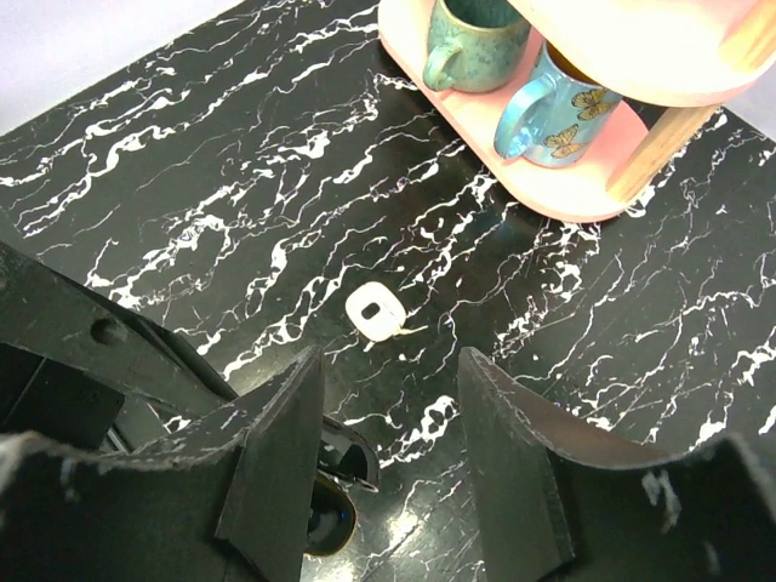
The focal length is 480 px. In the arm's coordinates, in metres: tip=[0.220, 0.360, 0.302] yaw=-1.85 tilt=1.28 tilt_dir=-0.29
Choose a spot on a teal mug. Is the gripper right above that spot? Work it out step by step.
Teal mug: at (478, 36)
Spot straight below the gripper: (386, 450)
Offset right in the image ≈ 0.088 m
Offset up in the image ≈ 0.359 m
Image right, in the arm's axes = (cos(yaw), sin(yaw)) = (cos(-1.85), sin(-1.85)) = (-0.276, -0.961)
Image up, in the arm's axes = (-sin(yaw), cos(yaw)) = (0.961, -0.276)
Move = offset right × image right + offset up × image up = 0.088 × (-0.276, -0.961) + 0.359 × (0.961, -0.276) = (0.321, -0.184) m
Goal = tip + move = (0.220, 0.360) + (0.321, -0.184) = (0.541, 0.176) m
Length of the move = √(0.321² + (-0.184)²) = 0.370 m
Lined up (within 0.02 m)? 0.370 ≥ 0.02, so no
